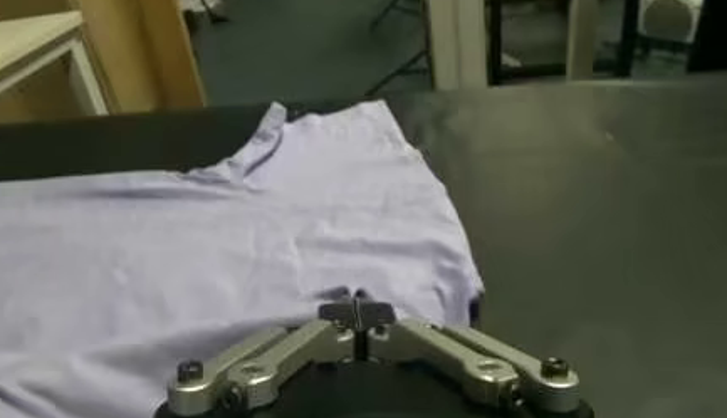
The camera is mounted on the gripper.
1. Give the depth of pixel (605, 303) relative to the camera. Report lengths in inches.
12.4 in
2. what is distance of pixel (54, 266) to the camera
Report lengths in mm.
395 mm
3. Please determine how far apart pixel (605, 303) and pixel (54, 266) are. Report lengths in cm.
36.9 cm
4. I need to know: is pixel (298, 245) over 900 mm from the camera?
nope
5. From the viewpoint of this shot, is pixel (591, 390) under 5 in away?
nope
